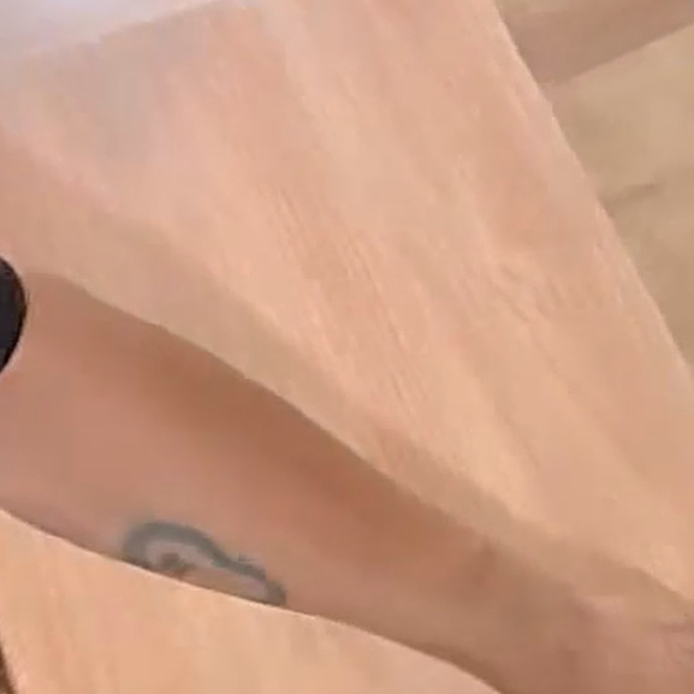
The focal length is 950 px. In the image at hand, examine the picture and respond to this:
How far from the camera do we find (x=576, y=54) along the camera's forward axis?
0.60 m

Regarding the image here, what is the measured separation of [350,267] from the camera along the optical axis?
56.2 centimetres

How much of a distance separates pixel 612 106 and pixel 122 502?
40.5 cm

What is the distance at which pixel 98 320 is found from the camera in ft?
1.10

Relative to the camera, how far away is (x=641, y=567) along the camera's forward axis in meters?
0.48

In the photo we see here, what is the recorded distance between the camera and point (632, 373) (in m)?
0.52

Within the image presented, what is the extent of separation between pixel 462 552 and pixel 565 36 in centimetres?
37.4

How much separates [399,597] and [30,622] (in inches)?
8.86

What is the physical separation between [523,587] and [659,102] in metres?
0.34

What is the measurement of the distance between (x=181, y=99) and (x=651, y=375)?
1.077 ft

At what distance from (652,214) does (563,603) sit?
0.28m

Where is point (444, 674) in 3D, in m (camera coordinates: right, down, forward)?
(0.052, 0.167, 0.489)

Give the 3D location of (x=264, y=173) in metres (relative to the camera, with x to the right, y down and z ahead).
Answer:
(-0.046, -0.104, 0.579)

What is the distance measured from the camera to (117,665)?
505mm

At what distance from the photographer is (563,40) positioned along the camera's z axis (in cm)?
59.9

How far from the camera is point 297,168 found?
1.895 feet

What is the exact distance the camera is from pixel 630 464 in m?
0.51

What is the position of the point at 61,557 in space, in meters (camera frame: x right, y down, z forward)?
(-0.140, 0.106, 0.512)
